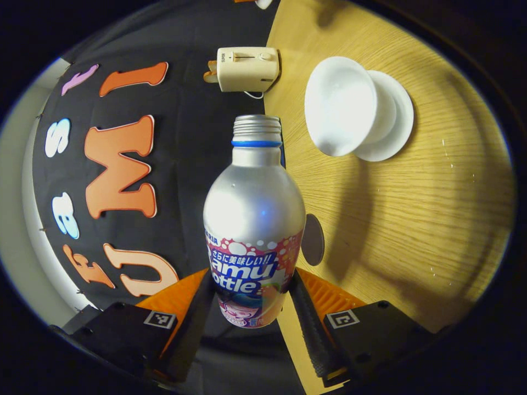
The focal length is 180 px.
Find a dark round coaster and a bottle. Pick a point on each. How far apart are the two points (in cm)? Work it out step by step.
Dark round coaster: at (313, 235), depth ~ 26.1 cm
Bottle: at (254, 206), depth ~ 8.1 cm
Difference in the image plane ~ 11.7 cm
Depth difference = 26.1 - 8.1 = 18.0 cm
Distance = sqrt(difference in the image plane**2 + depth difference**2) = sqrt(11.7**2 + 18.0**2) = 21.5 cm
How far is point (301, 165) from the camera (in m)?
0.298
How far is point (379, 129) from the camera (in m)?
0.079
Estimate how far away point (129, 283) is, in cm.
55.9
